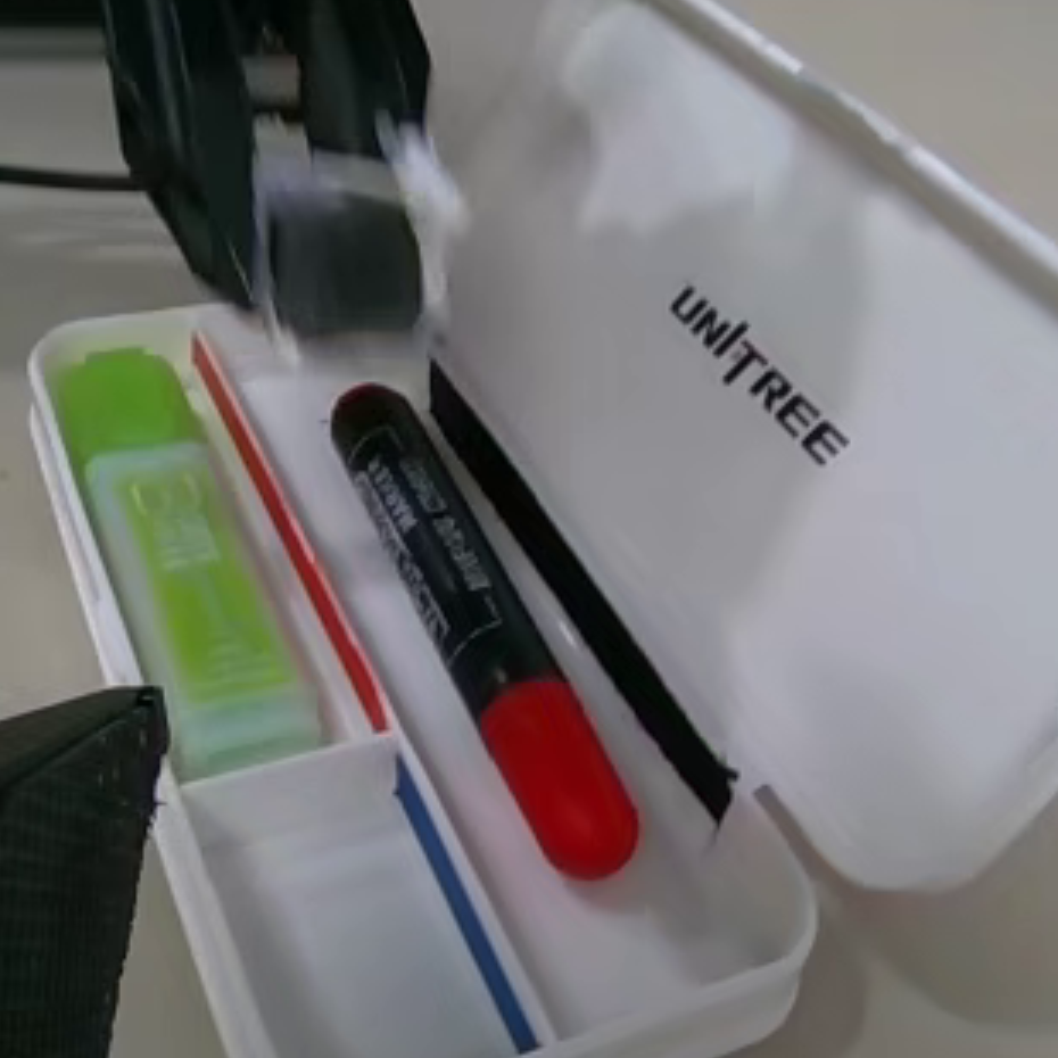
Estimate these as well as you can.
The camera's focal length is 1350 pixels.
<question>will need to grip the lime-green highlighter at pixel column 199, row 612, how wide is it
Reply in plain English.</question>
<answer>2.3 cm wide.</answer>
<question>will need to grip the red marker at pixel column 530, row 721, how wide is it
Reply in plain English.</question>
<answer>1.6 cm wide.</answer>
